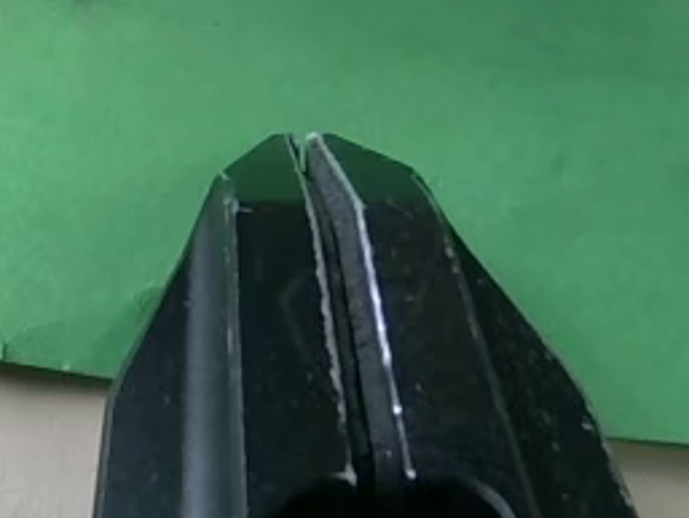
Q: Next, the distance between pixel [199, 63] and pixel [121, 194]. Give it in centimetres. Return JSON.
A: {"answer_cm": 1.7}
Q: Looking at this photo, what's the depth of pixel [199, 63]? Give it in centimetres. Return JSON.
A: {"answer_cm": 10.4}
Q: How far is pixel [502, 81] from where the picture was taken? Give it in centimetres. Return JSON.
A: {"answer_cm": 10.9}
